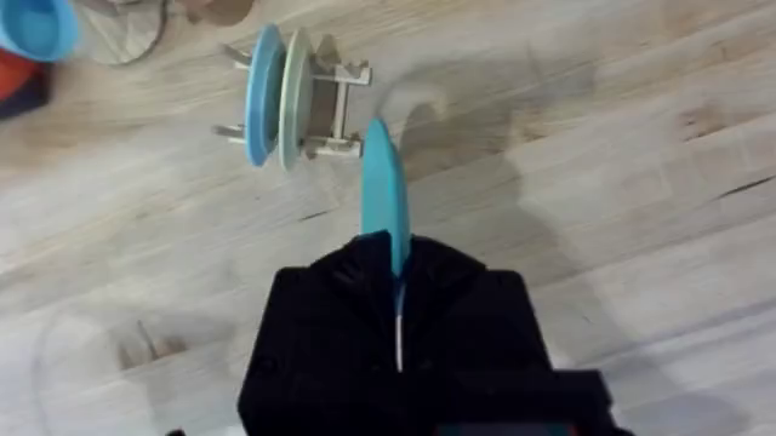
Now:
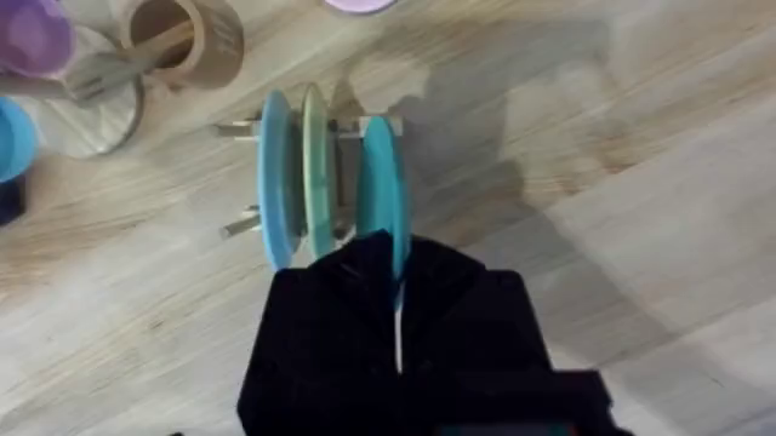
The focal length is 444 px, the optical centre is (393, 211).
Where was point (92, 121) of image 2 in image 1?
[120, 35]
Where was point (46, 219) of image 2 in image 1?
[65, 112]
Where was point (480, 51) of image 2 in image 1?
[440, 29]
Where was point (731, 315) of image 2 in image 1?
[606, 268]
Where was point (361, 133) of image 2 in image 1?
[336, 78]
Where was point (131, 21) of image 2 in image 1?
out of view
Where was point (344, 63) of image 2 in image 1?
[332, 21]
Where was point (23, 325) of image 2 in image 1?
[28, 199]
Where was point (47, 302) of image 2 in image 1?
[53, 182]
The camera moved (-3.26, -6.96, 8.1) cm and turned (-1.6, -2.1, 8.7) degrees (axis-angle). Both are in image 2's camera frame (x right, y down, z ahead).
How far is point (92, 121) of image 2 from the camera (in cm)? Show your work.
In image 1: (120, 35)
Lens distortion: small
With the camera's turn undone = (120, 35) rotated by (1.6, 2.1, -8.7) degrees = (115, 66)
Shift in y = 66 - 121 = -55 px
Pixels from centre = 66 - 211 = -145 px
Depth = (focal length · move down - pixels from centre · move ahead) / shift = (444 · (-6.96) - (-145) · 8.1) / (-55) = (-3090.24 - (-1174.5)) / (-55) = -1915.74 / (-55) = 34.8 cm
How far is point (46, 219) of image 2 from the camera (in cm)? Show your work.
In image 1: (65, 112)
Lens distortion: small
With the camera's turn undone = (65, 112) rotated by (1.6, 2.1, -8.7) degrees = (76, 150)
Shift in y = 150 - 219 = -69 px
Pixels from centre = 150 - 211 = -61 px
Depth = (focal length · move down - pixels from centre · move ahead) / shift = (444 · (-6.96) - (-61) · 8.1) / (-69) = (-3090.24 - (-494.1)) / (-69) = -2596.14 / (-69) = 37.6 cm
